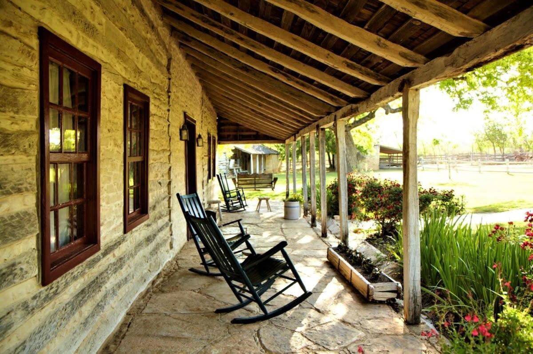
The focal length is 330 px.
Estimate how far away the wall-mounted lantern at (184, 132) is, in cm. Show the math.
Edge pixels: (184, 123), (185, 141)
Actual size ≈ 28.9 cm
Apparent size = √((185 - 184)² + (141 - 123)²) = 18 px
Distance from the camera = focal length × actual size / apparent size = 330 × 28.9 / 18 = 529.8 cm
